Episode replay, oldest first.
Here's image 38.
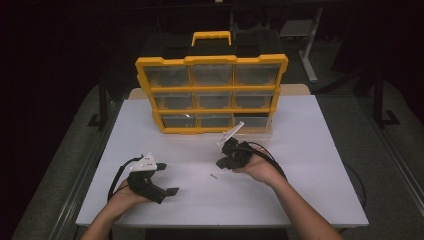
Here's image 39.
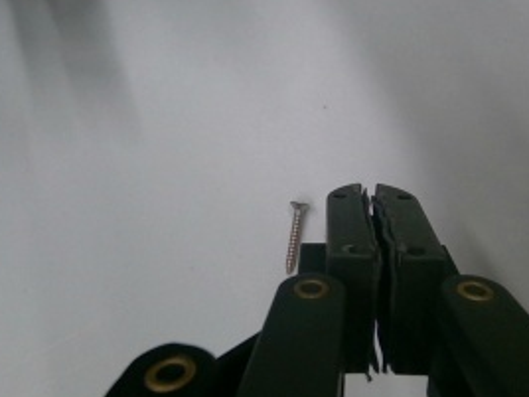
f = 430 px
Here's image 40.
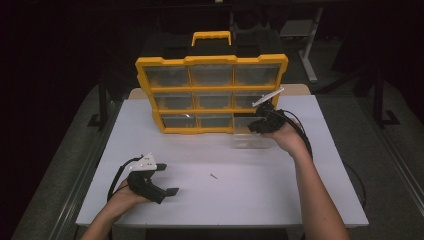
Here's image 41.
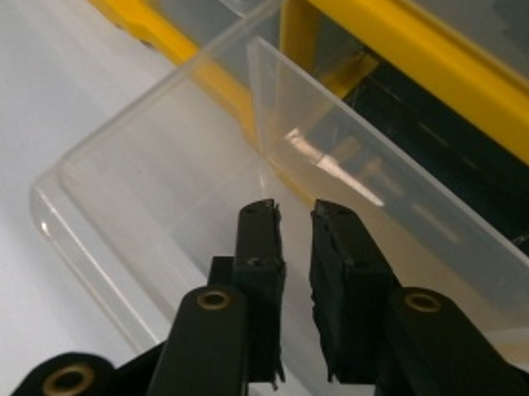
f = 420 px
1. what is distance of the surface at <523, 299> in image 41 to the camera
By my estimate, the surface at <523, 299> in image 41 is 11 cm from the camera.
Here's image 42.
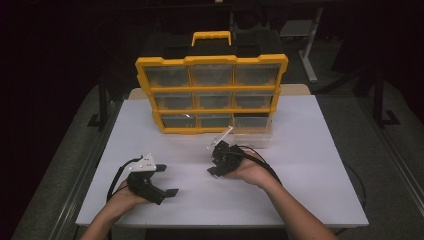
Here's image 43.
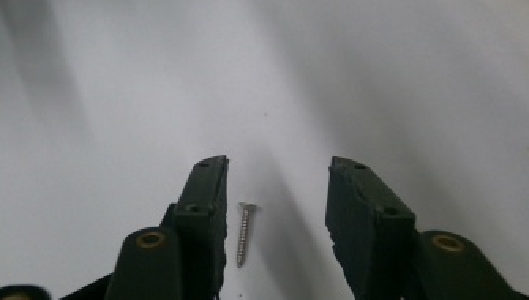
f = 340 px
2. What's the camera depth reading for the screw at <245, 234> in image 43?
The distance between the lens and the screw at <245, 234> in image 43 is 13 cm.
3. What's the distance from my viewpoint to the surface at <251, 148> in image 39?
The surface at <251, 148> in image 39 is at a depth of 16 cm.
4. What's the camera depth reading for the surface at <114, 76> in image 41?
The surface at <114, 76> in image 41 appears at a camera distance of 24 cm.
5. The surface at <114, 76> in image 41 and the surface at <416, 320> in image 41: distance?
Straight-line distance, the surface at <114, 76> in image 41 to the surface at <416, 320> in image 41: 23 cm.
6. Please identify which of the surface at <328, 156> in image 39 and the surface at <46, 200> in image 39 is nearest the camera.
Measured from the camera, the closer of the surface at <328, 156> in image 39 and the surface at <46, 200> in image 39 is the surface at <328, 156> in image 39.
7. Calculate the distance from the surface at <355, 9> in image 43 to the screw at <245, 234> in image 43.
distance from the surface at <355, 9> in image 43 to the screw at <245, 234> in image 43 is roughly 11 cm
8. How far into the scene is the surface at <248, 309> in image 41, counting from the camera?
The surface at <248, 309> in image 41 sits 8 cm from the camera.
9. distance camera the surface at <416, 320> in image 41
The surface at <416, 320> in image 41 has a depth from the camera of 7 cm.
